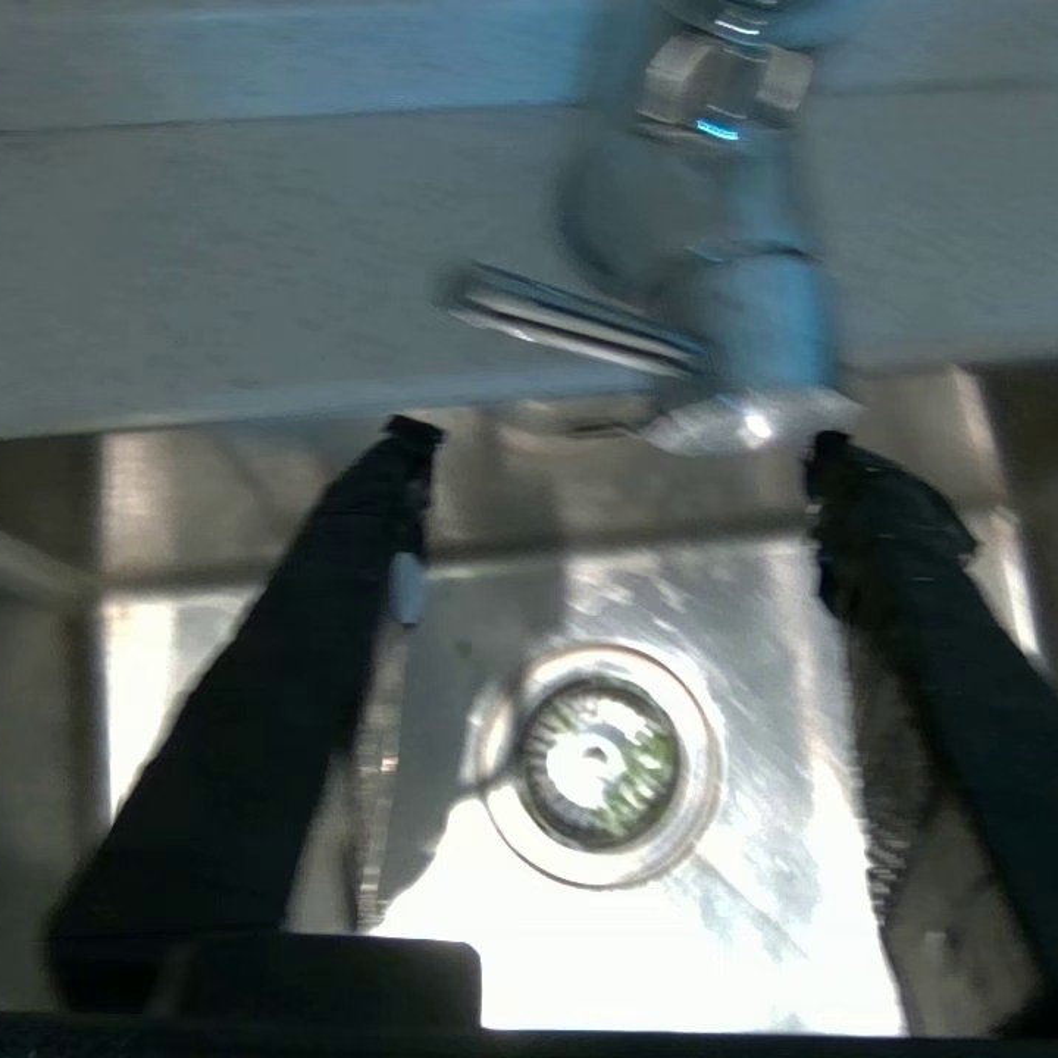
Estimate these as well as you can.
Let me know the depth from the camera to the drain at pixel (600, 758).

By my estimate, the drain at pixel (600, 758) is 46.0 cm from the camera.

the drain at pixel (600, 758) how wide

The true width of the drain at pixel (600, 758) is 11.1 cm.

